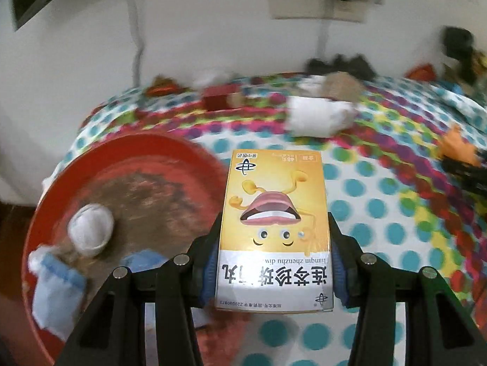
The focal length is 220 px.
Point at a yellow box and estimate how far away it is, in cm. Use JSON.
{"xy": [275, 243], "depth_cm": 9.0}
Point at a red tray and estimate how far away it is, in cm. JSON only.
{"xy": [197, 170], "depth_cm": 23.7}
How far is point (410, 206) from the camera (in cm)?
20.0
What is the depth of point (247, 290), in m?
0.078
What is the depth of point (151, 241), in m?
0.184
